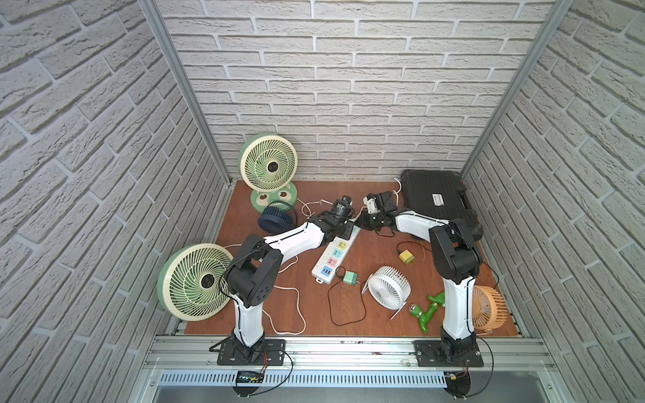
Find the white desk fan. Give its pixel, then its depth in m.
(388, 287), 0.767 m
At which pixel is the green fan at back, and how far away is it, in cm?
(268, 161), 93.0 cm
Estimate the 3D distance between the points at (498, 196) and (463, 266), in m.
0.58
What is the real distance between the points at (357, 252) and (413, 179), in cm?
45.6
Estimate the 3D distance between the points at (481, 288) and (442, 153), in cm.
63.4
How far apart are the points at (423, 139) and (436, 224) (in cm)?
60.0
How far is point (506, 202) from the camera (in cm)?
93.7
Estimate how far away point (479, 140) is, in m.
1.06
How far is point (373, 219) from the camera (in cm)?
90.1
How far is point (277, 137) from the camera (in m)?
0.92
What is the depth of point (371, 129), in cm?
104.5
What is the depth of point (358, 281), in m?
0.89
